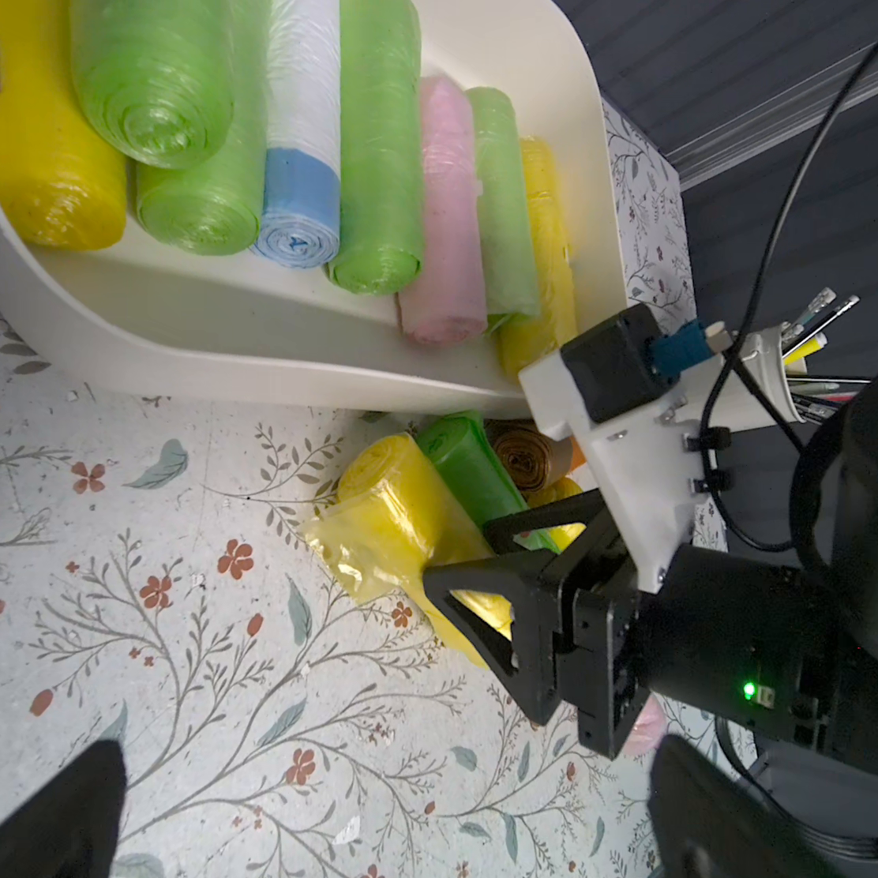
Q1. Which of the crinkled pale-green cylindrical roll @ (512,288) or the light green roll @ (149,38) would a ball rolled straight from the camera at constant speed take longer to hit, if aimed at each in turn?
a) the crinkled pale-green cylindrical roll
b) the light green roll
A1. a

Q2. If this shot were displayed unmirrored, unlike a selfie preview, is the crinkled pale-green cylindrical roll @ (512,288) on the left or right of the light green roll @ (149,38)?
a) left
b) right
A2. b

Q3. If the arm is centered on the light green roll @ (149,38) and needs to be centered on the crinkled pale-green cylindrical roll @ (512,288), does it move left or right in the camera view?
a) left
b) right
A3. b

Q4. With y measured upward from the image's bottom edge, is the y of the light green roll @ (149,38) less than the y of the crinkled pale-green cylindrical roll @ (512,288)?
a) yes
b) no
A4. b

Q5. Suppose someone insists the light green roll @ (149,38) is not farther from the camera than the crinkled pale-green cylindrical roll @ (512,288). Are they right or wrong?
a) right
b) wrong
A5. a

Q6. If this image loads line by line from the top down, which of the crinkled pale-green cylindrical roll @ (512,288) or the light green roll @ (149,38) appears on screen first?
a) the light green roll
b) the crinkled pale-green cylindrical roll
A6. a

